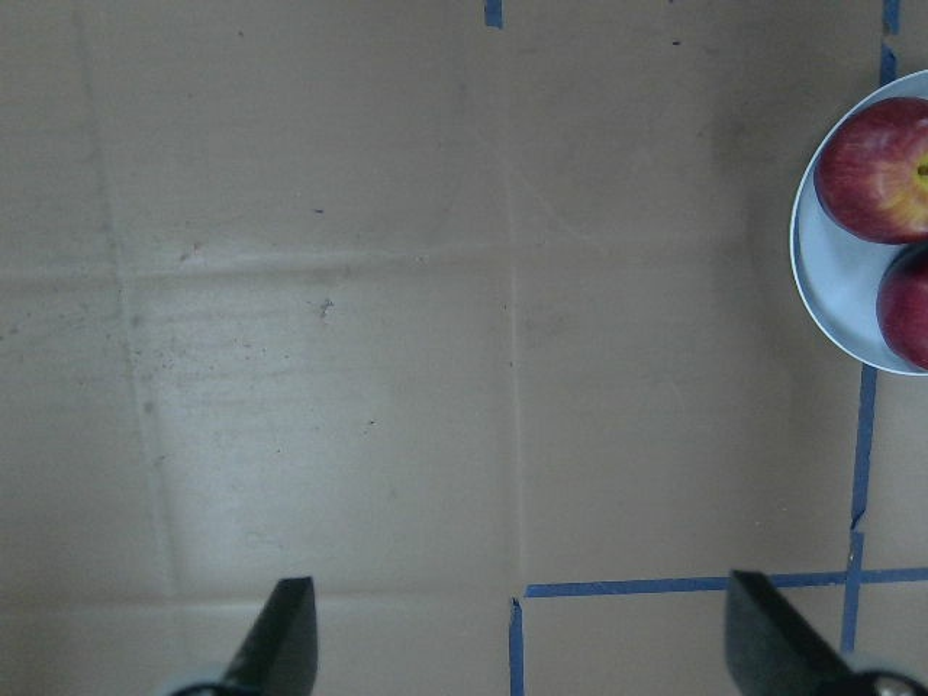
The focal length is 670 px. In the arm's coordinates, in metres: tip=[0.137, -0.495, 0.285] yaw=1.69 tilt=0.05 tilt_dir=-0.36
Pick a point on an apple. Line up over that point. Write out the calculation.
Apple: at (872, 170)
Going straight down, the gripper lands at: (497, 377)
Error right in the picture ≈ 0.193 m
Error up in the picture ≈ 0.121 m
Picture right, in the arm's axes = (cos(yaw), sin(yaw)) = (cos(1.69), sin(1.69)) = (-0.119, 0.993)
Picture up, in the arm's axes = (-sin(yaw), cos(yaw)) = (-0.993, -0.119)
Move = error right · picture right + error up · picture up = 0.193 · (-0.119, 0.993) + 0.121 · (-0.993, -0.119) = (-0.143, 0.177) m
Target = tip + move = (0.137, -0.495) + (-0.143, 0.177) = (-0.006, -0.318) m
Length of the move = √((-0.143)² + 0.177²) = 0.228 m
Lined up already (within 0.02 m)? 0.228 ≥ 0.02, so no
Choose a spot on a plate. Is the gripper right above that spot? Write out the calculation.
Plate: at (838, 268)
Going straight down, the gripper lands at: (497, 377)
Error right in the picture ≈ 0.214 m
Error up in the picture ≈ 0.068 m
Picture right, in the arm's axes = (cos(yaw), sin(yaw)) = (cos(1.69), sin(1.69)) = (-0.119, 0.993)
Picture up, in the arm's axes = (-sin(yaw), cos(yaw)) = (-0.993, -0.119)
Move = error right · picture right + error up · picture up = 0.214 · (-0.119, 0.993) + 0.068 · (-0.993, -0.119) = (-0.093, 0.204) m
Target = tip + move = (0.137, -0.495) + (-0.093, 0.204) = (0.044, -0.291) m
Length of the move = √((-0.093)² + 0.204²) = 0.224 m
Lined up (within 0.02 m)? 0.224 ≥ 0.02, so no
